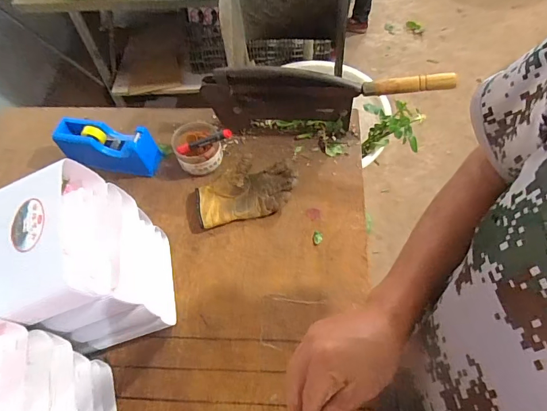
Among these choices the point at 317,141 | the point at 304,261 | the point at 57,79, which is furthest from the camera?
the point at 57,79

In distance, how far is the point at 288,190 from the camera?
0.77m

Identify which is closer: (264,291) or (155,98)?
(264,291)

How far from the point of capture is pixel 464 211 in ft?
1.33

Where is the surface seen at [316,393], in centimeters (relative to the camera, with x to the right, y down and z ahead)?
(3.8, 16.6, 33.9)

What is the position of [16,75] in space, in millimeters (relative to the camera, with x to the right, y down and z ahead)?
(-1045, -528, 1599)

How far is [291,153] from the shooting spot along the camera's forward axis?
2.786 ft

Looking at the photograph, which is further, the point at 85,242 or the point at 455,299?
the point at 85,242

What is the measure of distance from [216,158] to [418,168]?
42.06 inches

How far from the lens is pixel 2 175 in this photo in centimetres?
88.1

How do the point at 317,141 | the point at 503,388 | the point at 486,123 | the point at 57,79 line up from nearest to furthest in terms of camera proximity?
the point at 503,388 < the point at 486,123 < the point at 317,141 < the point at 57,79

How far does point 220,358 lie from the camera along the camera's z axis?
652 millimetres

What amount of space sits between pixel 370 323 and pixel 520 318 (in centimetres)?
14.0

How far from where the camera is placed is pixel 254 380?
631mm

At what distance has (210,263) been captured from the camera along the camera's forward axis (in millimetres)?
741

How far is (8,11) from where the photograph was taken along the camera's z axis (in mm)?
1369

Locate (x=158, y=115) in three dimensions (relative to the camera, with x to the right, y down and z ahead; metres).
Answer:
(-0.268, -0.210, 0.911)

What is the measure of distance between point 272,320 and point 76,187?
0.38 m

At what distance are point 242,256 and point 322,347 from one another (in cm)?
40.9

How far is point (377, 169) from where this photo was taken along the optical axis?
5.310 feet

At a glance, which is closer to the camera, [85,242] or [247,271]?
[85,242]

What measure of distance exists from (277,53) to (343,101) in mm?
844

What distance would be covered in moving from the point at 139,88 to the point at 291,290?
46.75 inches
